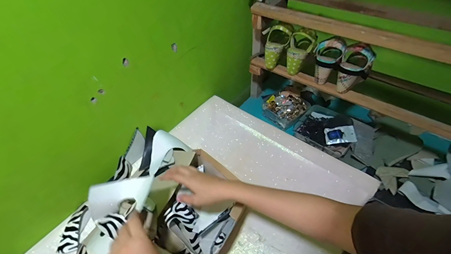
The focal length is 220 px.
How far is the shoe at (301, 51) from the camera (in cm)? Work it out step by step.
Edge pixels: (306, 28), (293, 75)
True size parallel to the image plane ≈ 16.3 cm
Size in pixels = √((306 - 293)² + (75 - 28)²) = 49 px
Distance from the camera = focal length · true size / size in pixels = 220 · 16.3 / 49 = 73.2 cm
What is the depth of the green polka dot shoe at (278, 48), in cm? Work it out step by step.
Edge pixels: (285, 23), (267, 69)
True size parallel to the image plane ≈ 17.2 cm
Size in pixels = √((285 - 267)² + (69 - 23)²) = 49 px
Distance from the camera = focal length · true size / size in pixels = 220 · 17.2 / 49 = 77.2 cm
